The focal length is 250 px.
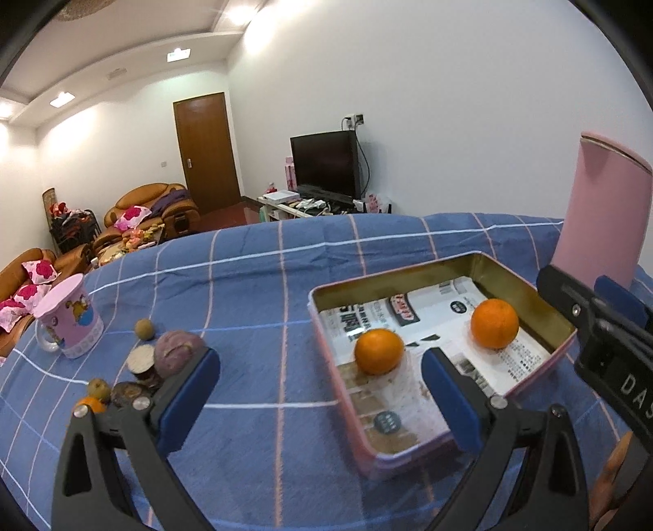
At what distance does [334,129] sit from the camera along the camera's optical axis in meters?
1.608

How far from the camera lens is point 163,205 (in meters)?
2.767

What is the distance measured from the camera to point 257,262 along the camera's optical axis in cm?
28.2

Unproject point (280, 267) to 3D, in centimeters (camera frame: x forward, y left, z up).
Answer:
(27.8, 4.3, 1.3)

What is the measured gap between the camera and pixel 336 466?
12.2 centimetres

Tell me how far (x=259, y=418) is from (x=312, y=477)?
5.9 cm

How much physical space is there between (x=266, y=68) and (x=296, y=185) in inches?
60.56

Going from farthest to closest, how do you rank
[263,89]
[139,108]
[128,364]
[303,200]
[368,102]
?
1. [139,108]
2. [263,89]
3. [303,200]
4. [368,102]
5. [128,364]

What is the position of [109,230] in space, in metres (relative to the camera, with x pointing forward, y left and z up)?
(2.364, 2.737, 0.633)

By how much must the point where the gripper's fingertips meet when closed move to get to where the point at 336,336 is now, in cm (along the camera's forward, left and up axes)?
(8.6, -1.5, -1.6)

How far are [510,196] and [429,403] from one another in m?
1.067

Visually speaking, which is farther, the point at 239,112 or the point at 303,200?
the point at 239,112

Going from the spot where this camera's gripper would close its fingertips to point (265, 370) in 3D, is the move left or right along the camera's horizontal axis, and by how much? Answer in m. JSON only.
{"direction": "left", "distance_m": 0.045}

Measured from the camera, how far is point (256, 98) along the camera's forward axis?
8.063 feet

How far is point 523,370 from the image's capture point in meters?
0.148

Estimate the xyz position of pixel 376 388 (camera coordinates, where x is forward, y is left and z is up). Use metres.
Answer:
(0.170, -0.043, -0.081)

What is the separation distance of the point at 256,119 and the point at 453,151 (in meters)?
2.660

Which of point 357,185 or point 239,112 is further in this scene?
point 239,112

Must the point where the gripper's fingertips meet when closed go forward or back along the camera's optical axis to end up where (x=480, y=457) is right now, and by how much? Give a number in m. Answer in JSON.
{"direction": "back", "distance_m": 0.089}

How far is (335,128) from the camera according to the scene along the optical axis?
1589mm

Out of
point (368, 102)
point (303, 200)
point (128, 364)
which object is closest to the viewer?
point (128, 364)

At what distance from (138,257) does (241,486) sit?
339mm

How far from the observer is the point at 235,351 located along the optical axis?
21.5 centimetres

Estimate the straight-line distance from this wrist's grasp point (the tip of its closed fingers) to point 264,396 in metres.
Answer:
0.080

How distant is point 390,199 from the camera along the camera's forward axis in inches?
56.22

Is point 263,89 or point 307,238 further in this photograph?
point 263,89

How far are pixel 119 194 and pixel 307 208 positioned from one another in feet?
11.035
